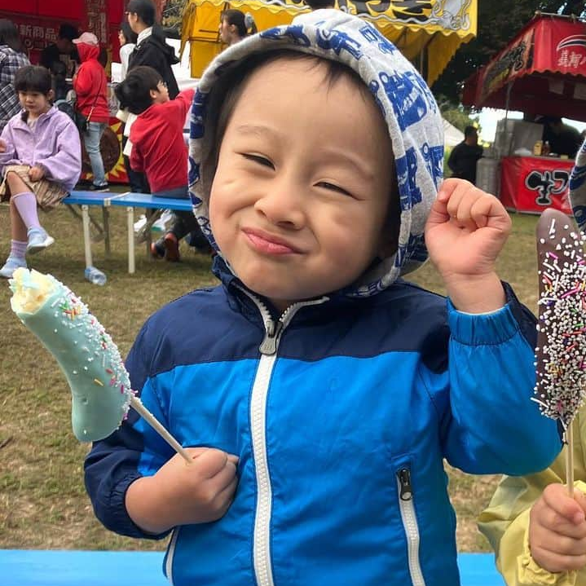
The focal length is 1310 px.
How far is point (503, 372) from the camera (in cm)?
81.7
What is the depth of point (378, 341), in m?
0.91
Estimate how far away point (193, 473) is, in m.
0.86
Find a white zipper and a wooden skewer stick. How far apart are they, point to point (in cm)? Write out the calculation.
White zipper: pixel (264, 495), depth ≈ 89.0 cm
Wooden skewer stick: pixel (159, 426), depth ≈ 79.7 cm
Offset in the image plane ≈ 7.0 cm
Depth offset = 89.0 - 79.7 = 9.3 cm
Distance = sqrt(offset in the image plane^2 + depth offset^2) = sqrt(7.0^2 + 9.3^2) = 11.6 cm
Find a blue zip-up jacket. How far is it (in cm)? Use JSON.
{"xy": [328, 429], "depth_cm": 88.4}
